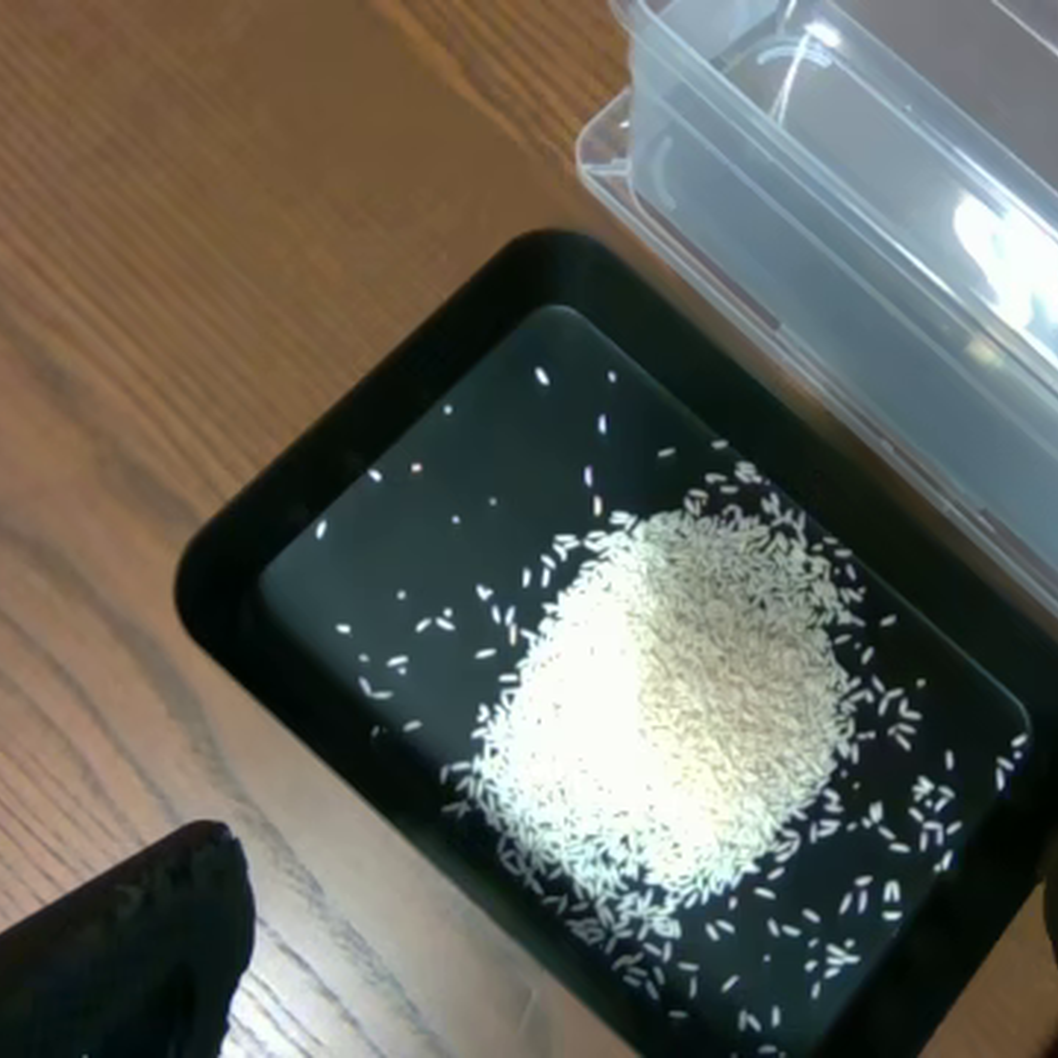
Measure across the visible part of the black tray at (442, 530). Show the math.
Actual size ≈ 28.7 cm
Opposite edges: (346, 400), (978, 963)
Apparent size = √((978 - 346)² + (963 - 400)²) = 846 px
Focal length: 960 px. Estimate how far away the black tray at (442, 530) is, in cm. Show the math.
Distance = focal length × actual size / apparent size = 960 × 28.7 / 846 = 32.6 cm
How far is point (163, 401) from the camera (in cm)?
34.3
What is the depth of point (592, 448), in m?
0.355
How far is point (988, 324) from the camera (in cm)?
27.4
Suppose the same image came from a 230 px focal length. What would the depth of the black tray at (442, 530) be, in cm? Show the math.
Distance = focal length × actual size / apparent size = 230 × 28.7 / 846 = 7.8 cm
